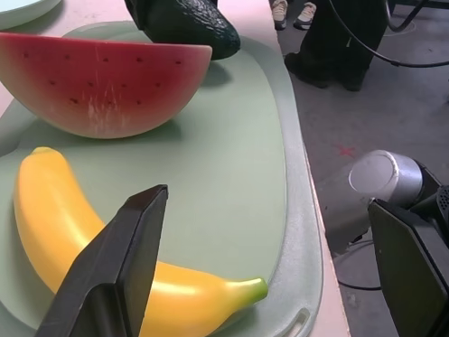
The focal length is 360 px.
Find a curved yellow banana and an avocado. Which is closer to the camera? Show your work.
Curved yellow banana: at (191, 302), depth ≈ 15.1 cm
Avocado: at (181, 16), depth ≈ 29.5 cm
Depths: 15.1 < 29.5
Closer: curved yellow banana
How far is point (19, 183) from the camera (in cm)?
18.4
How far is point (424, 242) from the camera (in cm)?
9.3
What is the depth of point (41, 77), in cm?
20.2
